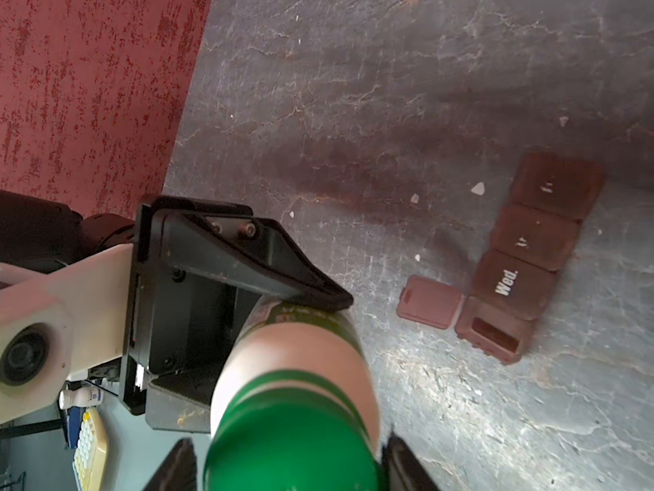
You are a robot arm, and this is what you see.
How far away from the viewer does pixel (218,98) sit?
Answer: 544mm.
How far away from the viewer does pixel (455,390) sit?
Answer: 283mm.
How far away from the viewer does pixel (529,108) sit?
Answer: 268mm.
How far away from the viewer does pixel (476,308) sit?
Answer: 256mm.
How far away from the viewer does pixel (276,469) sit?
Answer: 82mm.
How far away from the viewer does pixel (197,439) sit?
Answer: 491mm.
